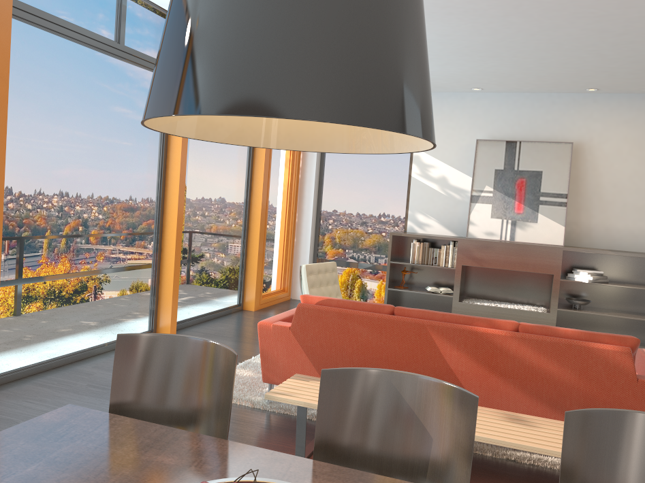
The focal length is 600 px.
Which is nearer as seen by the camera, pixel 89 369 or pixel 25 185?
pixel 25 185

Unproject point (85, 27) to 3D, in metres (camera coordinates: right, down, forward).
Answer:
(-1.92, -1.73, 4.83)

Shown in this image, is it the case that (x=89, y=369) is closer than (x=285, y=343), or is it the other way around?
(x=285, y=343)

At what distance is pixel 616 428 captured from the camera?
1693 millimetres

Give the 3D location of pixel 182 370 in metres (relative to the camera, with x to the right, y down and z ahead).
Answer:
(-0.50, 0.46, 2.16)

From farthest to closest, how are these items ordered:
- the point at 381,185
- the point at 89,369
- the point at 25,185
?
the point at 381,185
the point at 89,369
the point at 25,185

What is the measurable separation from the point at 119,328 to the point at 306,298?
2375 millimetres

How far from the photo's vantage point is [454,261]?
25.8 ft

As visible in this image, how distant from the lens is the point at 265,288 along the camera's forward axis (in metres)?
8.45

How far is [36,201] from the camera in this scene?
4524 mm

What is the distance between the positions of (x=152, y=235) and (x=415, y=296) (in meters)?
4.03

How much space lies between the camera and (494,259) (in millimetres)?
7636

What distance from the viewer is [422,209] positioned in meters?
8.59

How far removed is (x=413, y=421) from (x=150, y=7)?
16.4 ft

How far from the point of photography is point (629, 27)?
512cm

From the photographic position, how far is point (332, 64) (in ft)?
3.03

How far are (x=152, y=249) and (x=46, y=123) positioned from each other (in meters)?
1.78

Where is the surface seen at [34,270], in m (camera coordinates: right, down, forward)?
(-2.20, 0.22, 4.57)

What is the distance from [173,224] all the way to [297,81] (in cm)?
531

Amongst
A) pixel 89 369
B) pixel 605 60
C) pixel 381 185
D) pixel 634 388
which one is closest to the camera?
pixel 634 388

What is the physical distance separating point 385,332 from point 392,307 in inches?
6.7

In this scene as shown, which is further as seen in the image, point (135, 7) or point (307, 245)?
point (307, 245)

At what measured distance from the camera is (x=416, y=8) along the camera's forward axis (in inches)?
41.4
